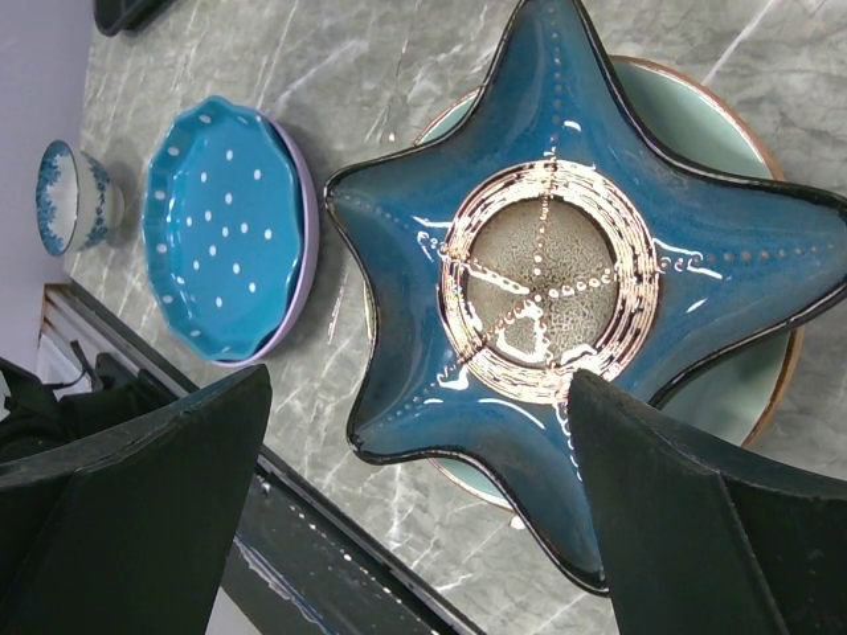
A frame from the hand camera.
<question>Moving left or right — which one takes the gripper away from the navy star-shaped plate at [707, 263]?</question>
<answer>left</answer>
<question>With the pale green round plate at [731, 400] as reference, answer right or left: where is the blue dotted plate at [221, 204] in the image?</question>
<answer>left</answer>
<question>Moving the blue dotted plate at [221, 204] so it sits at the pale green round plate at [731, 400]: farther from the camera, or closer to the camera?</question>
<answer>closer</answer>
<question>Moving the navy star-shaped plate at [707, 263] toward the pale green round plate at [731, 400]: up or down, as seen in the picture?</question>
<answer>down</answer>
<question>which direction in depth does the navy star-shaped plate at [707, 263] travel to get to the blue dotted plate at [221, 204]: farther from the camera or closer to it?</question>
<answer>farther</answer>
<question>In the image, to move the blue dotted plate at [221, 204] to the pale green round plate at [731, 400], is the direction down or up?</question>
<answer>down</answer>
